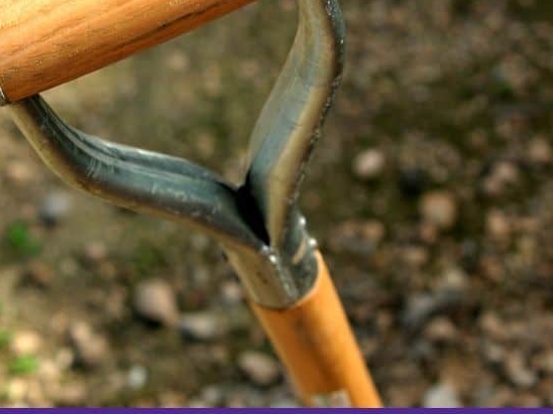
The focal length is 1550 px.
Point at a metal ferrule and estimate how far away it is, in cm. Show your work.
Location: (200, 189)
Edge pixels: (97, 195), (339, 81)
Size in pixels = sqrt((339 - 97)**2 + (195 - 81)**2) = 268 px
True size ~ 9.3 cm
Depth = focal length * true size / size in pixels = 1550 * 9.3 / 268 = 53.8 cm
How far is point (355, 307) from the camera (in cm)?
77.4
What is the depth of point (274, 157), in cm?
54.1
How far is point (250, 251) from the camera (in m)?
0.554
